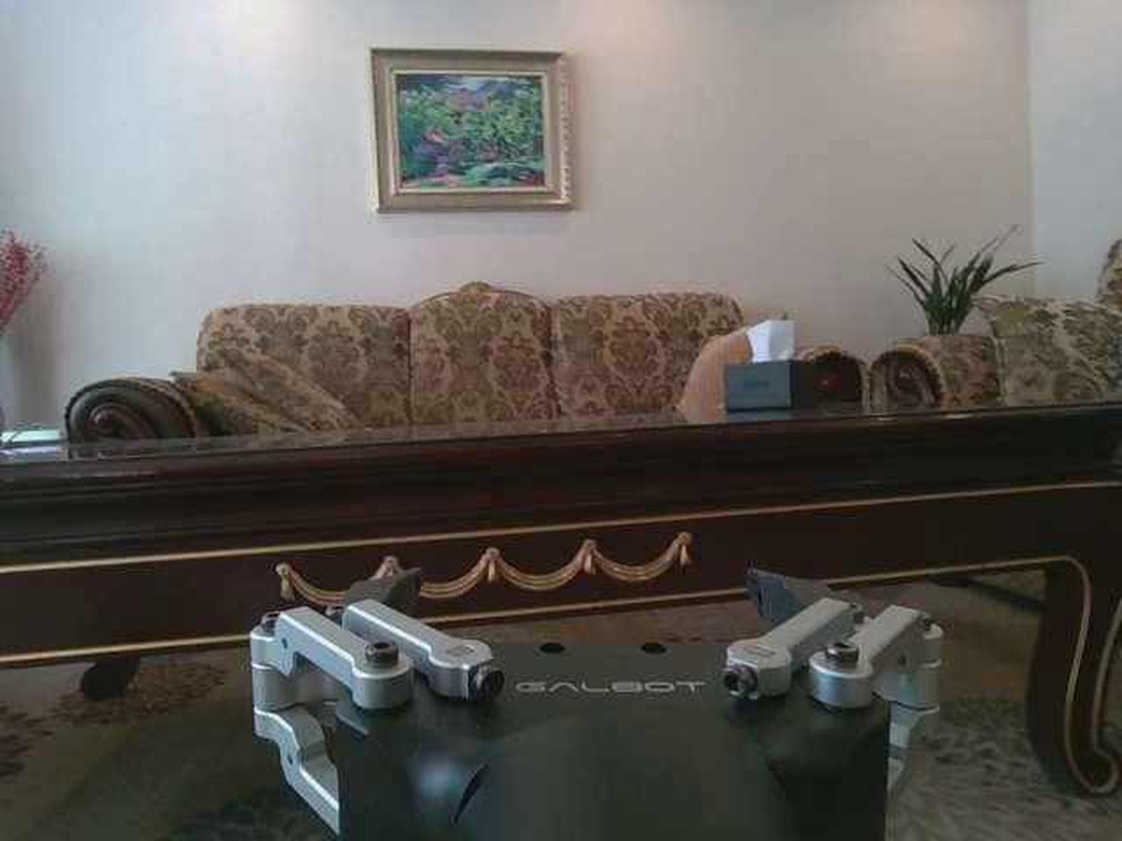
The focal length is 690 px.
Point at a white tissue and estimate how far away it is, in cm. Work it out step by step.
Location: (774, 337)
Opposite edges: (751, 341), (793, 339)
Span in the image = sqrt((793 - 751)^2 + (341 - 339)^2) = 42 px
Real span ≈ 7.0 cm
Depth = focal length * real span / span in the image = 690 * 7.0 / 42 = 115.0 cm
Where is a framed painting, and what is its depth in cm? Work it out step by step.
Location: (468, 121)
Opposite edges: (375, 130), (568, 127)
Span in the image = sqrt((568 - 375)^2 + (130 - 127)^2) = 193 px
Real span ≈ 78.5 cm
Depth = focal length * real span / span in the image = 690 * 78.5 / 193 = 280.6 cm
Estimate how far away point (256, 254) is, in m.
2.709
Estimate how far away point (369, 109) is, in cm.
274.5
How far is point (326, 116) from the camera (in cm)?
273.0
